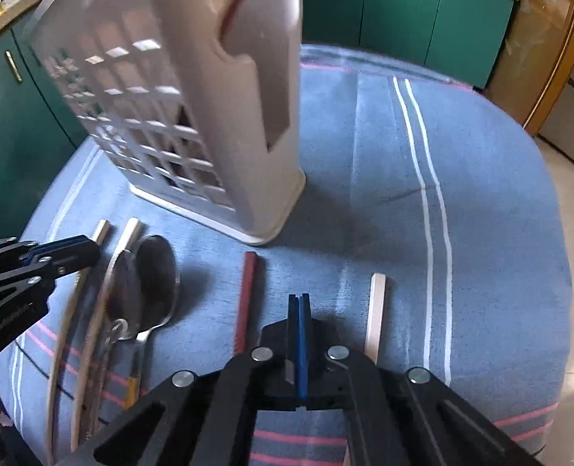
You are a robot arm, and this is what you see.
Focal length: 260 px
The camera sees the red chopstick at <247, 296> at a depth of 128 millimetres.
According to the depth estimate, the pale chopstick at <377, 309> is 121 millimetres from the camera.
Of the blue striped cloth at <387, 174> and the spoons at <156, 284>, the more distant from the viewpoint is the blue striped cloth.
